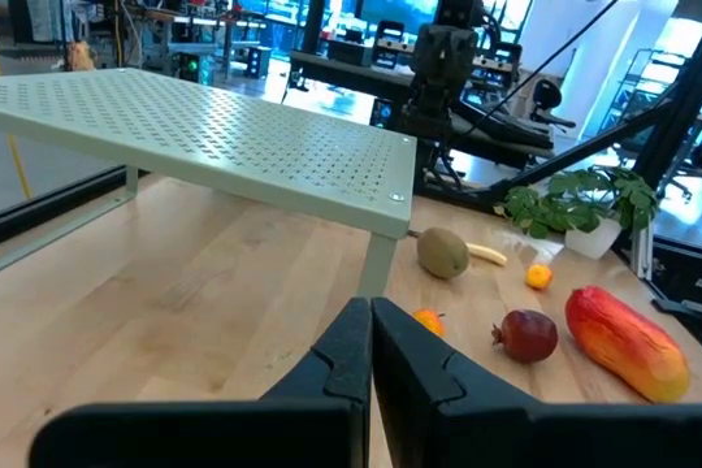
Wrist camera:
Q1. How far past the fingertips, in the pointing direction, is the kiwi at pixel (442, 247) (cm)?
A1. 34.8 centimetres.

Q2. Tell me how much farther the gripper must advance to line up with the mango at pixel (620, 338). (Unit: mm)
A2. 225 millimetres forward.

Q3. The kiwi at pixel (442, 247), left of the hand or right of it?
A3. Right, as far as I can tell.

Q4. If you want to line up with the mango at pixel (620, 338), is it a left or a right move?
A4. My answer: right.

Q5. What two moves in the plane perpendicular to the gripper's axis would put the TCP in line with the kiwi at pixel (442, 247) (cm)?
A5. You'd move 11.8 centimetres right and 11.7 centimetres down.

